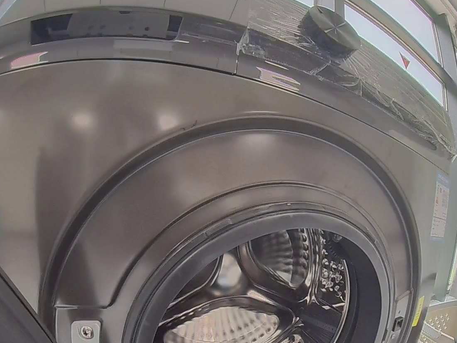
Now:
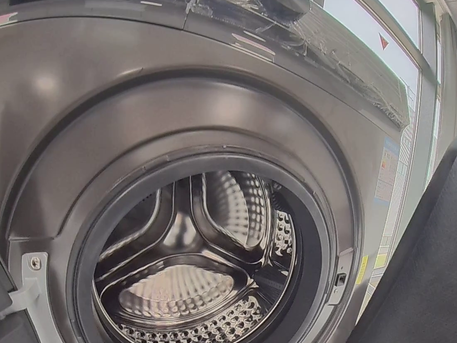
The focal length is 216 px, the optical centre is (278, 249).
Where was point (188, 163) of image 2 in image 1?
[252, 224]
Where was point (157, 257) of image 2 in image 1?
[202, 300]
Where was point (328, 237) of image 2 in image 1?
[388, 284]
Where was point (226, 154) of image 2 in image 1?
[290, 212]
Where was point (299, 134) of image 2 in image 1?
[359, 181]
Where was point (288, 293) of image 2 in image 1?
[343, 338]
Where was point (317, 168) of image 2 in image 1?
[377, 214]
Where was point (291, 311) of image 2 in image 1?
out of view
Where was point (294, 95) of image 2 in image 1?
[354, 141]
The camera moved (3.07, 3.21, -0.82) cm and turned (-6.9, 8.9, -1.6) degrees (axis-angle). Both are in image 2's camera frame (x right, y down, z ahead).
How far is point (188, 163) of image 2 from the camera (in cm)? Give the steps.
Match in image 1: (252, 224)
Lens distortion: too large to triangulate
Estimated depth ≈ 16.3 cm
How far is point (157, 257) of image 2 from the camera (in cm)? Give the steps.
Match in image 1: (202, 300)
Lens distortion: too large to triangulate
Estimated depth ≈ 43.5 cm
